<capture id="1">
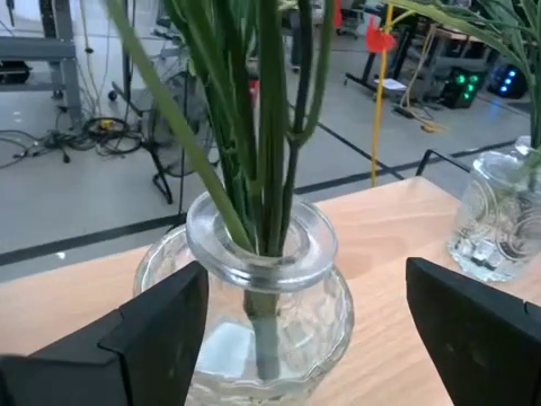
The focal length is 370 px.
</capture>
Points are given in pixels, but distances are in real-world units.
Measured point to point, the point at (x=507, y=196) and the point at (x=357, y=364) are fifteen centimetres apart.
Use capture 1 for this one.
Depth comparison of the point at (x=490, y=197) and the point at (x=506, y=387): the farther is the point at (x=490, y=197).
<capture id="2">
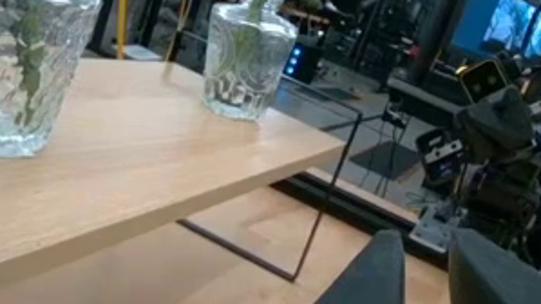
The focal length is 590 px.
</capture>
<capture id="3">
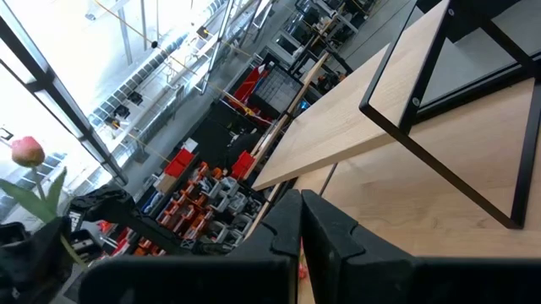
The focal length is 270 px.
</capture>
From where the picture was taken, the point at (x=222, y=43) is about three hundred eighty-four centimetres away.
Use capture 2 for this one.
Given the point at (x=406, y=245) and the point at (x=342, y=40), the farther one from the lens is the point at (x=342, y=40).
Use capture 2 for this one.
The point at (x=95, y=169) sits thirty centimetres from the camera.
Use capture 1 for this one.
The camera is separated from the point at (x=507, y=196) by twenty-three centimetres.
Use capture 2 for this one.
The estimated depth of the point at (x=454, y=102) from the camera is one hundred thirty-six centimetres.
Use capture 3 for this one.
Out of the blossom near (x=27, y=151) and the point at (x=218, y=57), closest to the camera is the blossom near (x=27, y=151).
